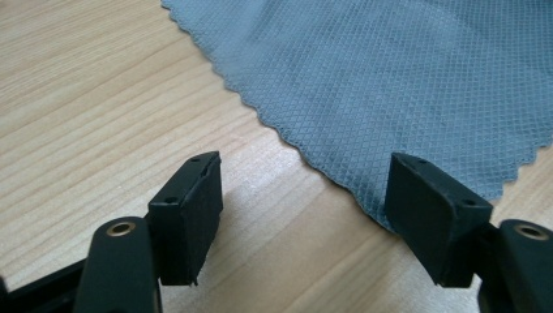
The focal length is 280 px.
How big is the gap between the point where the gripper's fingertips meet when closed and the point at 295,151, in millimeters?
11

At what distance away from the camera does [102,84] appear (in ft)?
0.453

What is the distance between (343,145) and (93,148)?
4.17 inches

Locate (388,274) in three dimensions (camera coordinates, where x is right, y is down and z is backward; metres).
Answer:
(0.037, 0.039, -0.094)

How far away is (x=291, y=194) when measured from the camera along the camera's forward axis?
108 mm

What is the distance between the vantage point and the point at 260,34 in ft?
0.515

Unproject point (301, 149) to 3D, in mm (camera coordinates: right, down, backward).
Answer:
(10, -3, -118)

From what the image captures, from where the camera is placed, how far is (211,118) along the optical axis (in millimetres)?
127

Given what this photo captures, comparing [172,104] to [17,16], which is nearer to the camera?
[172,104]

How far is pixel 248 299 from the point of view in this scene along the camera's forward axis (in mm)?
90

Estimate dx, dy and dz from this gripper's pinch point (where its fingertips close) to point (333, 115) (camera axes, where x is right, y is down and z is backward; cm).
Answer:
(1.6, -2.6, -1.4)

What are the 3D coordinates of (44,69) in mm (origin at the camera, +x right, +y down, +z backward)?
(-118, -44, -143)

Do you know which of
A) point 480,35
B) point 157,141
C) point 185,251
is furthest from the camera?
point 480,35

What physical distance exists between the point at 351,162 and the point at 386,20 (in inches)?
3.85

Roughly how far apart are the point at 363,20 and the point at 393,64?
3.8cm

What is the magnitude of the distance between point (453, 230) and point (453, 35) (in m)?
0.135

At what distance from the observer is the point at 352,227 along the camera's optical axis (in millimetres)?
102

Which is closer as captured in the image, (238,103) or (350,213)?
(350,213)

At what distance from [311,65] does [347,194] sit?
0.071 m

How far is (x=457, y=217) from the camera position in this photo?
6.2cm

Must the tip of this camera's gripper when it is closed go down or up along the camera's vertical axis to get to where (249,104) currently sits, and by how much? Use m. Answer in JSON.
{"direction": "up", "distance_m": 0.031}

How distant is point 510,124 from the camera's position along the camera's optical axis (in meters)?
0.125

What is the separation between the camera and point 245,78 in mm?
140

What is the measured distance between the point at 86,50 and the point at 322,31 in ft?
0.421

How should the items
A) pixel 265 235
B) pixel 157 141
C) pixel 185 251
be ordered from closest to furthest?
pixel 185 251 → pixel 265 235 → pixel 157 141

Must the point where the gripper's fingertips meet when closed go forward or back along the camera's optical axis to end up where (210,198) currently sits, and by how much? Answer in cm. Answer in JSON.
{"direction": "back", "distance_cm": 3.2}

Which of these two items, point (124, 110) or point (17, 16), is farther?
point (17, 16)
